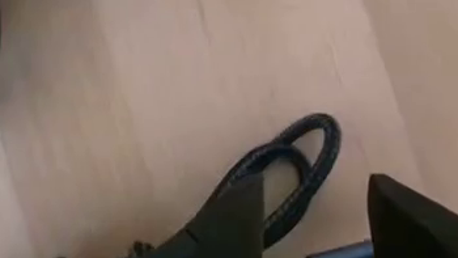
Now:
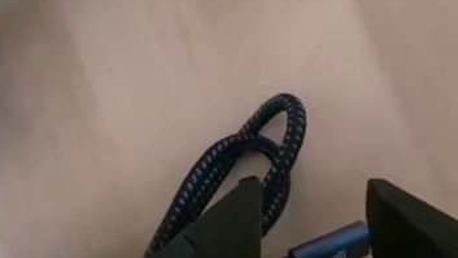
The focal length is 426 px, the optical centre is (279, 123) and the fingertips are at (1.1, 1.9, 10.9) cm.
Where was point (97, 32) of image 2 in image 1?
[121, 4]
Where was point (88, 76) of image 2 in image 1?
[110, 46]
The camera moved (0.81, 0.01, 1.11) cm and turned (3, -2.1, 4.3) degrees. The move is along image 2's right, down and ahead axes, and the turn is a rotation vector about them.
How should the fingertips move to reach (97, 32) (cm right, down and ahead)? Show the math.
Same point in image 1: (121, 4)
Lens distortion: small
With the camera's turn undone = (121, 4) rotated by (-3, 2.1, -4.3) degrees = (133, 40)
Parallax in x = 133 - 97 = 36 px
Pixels from centre = 133 - 279 = -146 px
Depth = (focal length · move right - pixels from centre · move ahead) / parallax = (426 · 0.81 - (-146) · 1.11) / 36 = (345.06 - (-162.06)) / 36 = 507.12 / 36 = 14.1 cm
Right of the camera = (x - centre x) · depth / focal length = (97 - 279) · 14.1 / 426 = -6.0 cm
Down from the camera = (y - centre y) · depth / focal length = (32 - 123) · 14.1 / 426 = -3.0 cm
Offset = (right, down, depth) - fingertips = (-6.0, -3.0, 14.1) - (1.1, 1.9, 10.9) = (-7.1, -4.9, 3.2) cm
Between the fingers? no
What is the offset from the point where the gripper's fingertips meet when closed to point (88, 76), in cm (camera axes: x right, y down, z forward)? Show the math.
Same point in image 1: (110, 46)
Lens distortion: small
With the camera's turn undone = (110, 46) rotated by (-3, 2.1, -4.3) degrees = (125, 82)
Parallax in x = 125 - 88 = 37 px
Pixels from centre = 125 - 279 = -154 px
Depth = (focal length · move right - pixels from centre · move ahead) / parallax = (426 · 0.81 - (-154) · 1.11) / 37 = (345.06 - (-170.94)) / 37 = 516 / 37 = 13.9 cm
Right of the camera = (x - centre x) · depth / focal length = (88 - 279) · 13.9 / 426 = -6.2 cm
Down from the camera = (y - centre y) · depth / focal length = (76 - 123) · 13.9 / 426 = -1.5 cm
Offset = (right, down, depth) - fingertips = (-6.2, -1.5, 13.9) - (1.1, 1.9, 10.9) = (-7.3, -3.4, 3.0) cm
Between the fingers? no
